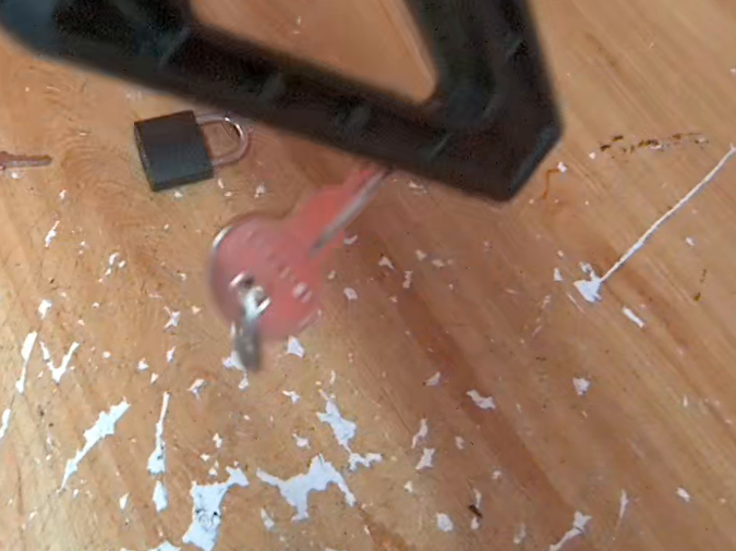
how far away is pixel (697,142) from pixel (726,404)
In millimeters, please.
The distance from pixel (726,404) to pixel (697,142) is 127 mm.
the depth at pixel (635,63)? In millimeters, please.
Pixel (635,63) appears at a camera distance of 439 mm.
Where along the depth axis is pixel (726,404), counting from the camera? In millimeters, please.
Seen from the camera, pixel (726,404) lies at a depth of 373 mm.
